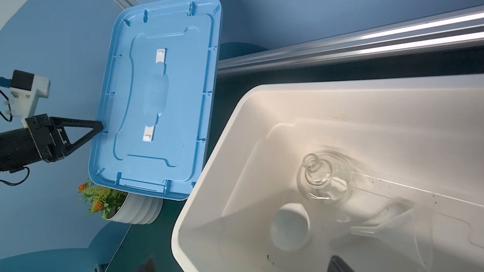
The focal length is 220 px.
### If a perception system reported the lid's side relative to the gripper in the camera view without error, which side would it report, right or left?
Left

### Which side of the lid do I nudge, right or left, so it ends up closer to the middle of the image?
Left

